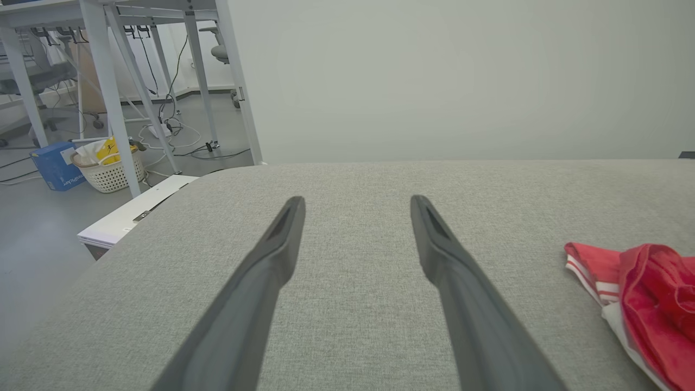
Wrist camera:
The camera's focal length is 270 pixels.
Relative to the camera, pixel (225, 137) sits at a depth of 1760 mm.
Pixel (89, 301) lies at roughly 251 mm from the camera.
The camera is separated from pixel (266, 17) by 575 mm.
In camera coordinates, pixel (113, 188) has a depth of 1241 mm.
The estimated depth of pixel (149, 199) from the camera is 779 mm.
